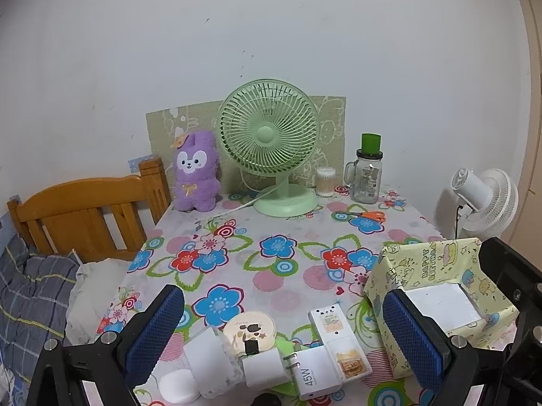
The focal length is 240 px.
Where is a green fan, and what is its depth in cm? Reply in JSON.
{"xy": [267, 124], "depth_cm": 44.4}
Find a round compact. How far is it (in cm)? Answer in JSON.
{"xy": [176, 386], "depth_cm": 22.1}
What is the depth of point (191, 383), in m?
0.231
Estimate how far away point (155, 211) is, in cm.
69.2
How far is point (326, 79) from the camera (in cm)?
59.9
